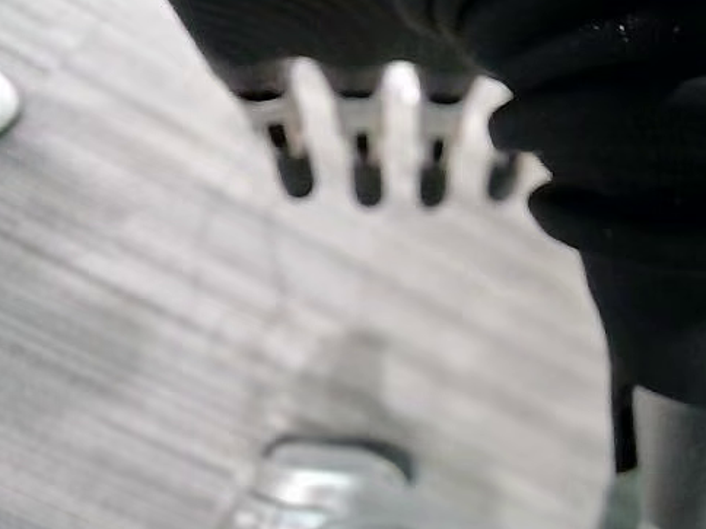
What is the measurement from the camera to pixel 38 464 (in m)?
0.483

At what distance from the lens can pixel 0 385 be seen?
0.498 m

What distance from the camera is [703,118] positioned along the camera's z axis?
5.0 centimetres

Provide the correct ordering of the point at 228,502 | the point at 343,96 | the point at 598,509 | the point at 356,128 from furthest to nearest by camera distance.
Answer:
the point at 598,509 → the point at 228,502 → the point at 356,128 → the point at 343,96

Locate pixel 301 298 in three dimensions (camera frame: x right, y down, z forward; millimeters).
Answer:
(-67, 45, 589)

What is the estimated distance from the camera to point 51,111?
0.600 m

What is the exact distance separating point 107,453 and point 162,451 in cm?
5.6

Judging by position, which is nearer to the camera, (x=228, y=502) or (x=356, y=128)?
(x=356, y=128)

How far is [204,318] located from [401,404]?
27.4cm

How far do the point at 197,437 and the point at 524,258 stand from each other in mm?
521

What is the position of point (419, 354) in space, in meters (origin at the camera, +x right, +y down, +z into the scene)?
(0.092, 0.125, 0.596)

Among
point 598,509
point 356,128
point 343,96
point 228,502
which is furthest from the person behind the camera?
point 598,509

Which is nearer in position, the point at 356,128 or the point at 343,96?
the point at 343,96

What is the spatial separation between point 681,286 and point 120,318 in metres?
0.580

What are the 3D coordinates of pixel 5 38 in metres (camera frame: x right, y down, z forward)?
(-0.448, -0.291, 0.618)

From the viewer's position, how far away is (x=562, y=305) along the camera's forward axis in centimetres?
66.5

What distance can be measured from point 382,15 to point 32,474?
588mm

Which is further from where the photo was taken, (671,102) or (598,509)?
(598,509)

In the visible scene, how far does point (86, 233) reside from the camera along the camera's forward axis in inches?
22.15

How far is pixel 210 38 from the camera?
0.095 meters

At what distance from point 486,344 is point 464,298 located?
0.243ft

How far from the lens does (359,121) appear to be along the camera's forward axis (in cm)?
17.3

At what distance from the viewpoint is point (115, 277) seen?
554mm
